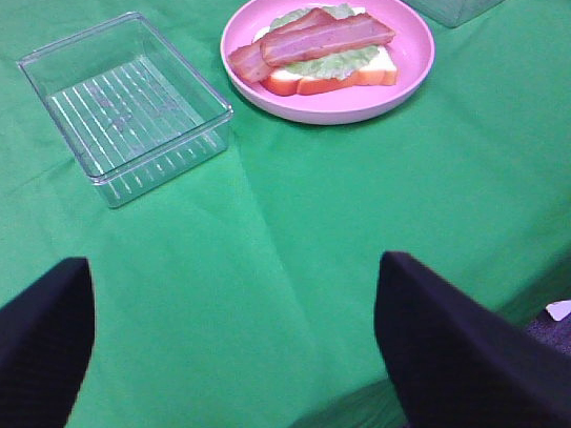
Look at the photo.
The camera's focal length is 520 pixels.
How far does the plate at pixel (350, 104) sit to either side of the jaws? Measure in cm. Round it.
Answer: right: 12
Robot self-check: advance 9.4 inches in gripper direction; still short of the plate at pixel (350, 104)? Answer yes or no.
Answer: yes
